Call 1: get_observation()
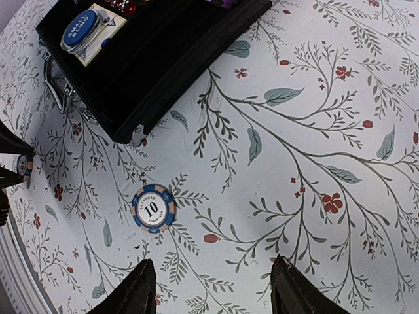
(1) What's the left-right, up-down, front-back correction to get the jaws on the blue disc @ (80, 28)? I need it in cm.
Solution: left 14.4 cm; up 13.4 cm; forward 16.9 cm
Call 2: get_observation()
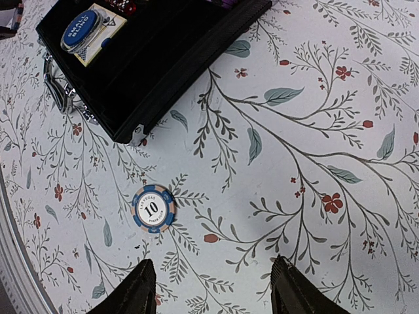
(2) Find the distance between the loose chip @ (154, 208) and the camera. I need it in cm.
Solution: 17.2 cm
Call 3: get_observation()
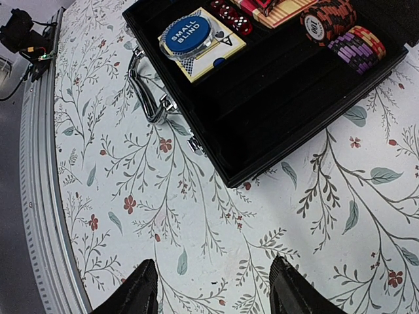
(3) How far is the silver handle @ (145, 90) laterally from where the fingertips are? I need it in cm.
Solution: left 7.5 cm
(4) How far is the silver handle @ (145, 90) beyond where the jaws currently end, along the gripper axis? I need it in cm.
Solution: 18.9 cm
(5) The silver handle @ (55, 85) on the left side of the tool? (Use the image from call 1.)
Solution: yes
